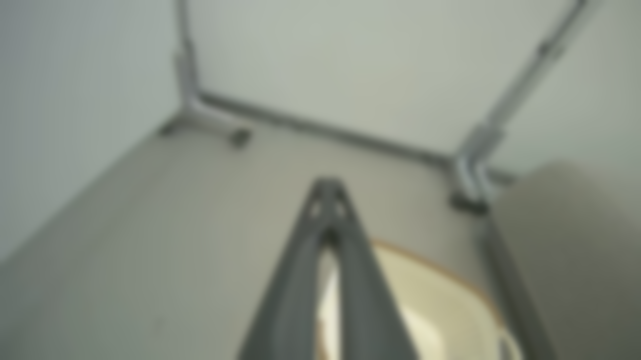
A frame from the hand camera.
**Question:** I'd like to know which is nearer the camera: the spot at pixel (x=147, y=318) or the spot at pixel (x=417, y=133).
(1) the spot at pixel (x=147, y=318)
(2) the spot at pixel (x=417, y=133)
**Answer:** 1

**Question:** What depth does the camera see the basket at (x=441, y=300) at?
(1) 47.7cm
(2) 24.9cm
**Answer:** 1

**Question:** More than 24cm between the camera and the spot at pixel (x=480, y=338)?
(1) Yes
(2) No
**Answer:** 1

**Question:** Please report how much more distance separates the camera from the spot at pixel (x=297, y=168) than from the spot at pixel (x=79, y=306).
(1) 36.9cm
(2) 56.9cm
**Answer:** 1

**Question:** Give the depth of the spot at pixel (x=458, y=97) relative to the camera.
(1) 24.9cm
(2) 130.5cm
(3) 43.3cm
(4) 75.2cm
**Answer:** 4

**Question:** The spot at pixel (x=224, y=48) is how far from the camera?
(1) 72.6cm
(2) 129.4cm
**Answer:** 1

